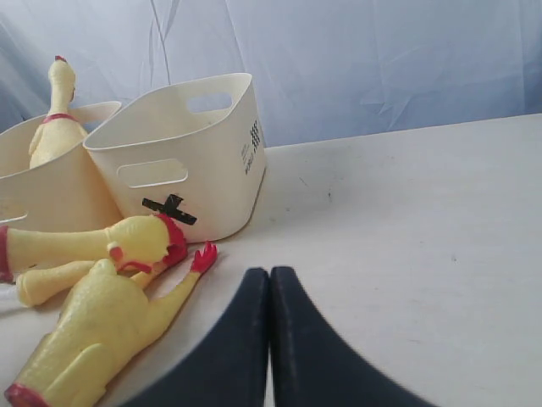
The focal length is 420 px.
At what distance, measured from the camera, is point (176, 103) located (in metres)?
0.654

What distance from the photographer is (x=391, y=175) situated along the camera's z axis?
543 millimetres

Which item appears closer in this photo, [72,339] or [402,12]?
[72,339]

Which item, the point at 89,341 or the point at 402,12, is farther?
the point at 402,12

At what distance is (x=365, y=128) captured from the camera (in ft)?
2.625

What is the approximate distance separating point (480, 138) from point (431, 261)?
261 mm

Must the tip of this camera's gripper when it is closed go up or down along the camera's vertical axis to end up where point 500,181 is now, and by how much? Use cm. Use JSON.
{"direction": "up", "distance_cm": 3.7}

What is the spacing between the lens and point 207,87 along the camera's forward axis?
63.8cm

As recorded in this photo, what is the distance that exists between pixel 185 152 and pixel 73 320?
18.5cm

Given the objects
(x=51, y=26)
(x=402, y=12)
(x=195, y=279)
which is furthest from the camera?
(x=51, y=26)

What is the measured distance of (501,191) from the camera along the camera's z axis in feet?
1.517

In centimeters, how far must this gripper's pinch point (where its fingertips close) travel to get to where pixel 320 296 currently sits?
28.0

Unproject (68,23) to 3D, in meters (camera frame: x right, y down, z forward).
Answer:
(-0.397, -0.320, 0.830)

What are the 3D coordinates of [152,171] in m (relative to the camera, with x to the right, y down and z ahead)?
(-0.136, -0.016, 0.482)

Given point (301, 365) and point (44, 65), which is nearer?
point (301, 365)

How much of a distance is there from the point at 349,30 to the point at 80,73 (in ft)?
1.854

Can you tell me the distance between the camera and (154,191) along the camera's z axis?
1.513ft

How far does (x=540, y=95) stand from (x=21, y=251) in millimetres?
778

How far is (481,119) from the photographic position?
29.45 inches

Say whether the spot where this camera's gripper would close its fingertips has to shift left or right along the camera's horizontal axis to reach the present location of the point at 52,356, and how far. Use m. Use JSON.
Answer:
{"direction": "left", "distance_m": 0.162}

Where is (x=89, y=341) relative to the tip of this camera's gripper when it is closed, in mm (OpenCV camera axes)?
(-139, 88, 205)

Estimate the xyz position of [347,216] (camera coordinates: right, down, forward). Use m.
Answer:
(0.091, 0.036, 0.486)

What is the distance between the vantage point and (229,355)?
0.074 metres

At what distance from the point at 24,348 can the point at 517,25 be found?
2.597 ft

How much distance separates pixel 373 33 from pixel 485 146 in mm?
279

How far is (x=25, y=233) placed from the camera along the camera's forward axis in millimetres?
361

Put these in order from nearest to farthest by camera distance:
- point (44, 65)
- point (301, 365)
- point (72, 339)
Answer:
point (301, 365)
point (72, 339)
point (44, 65)
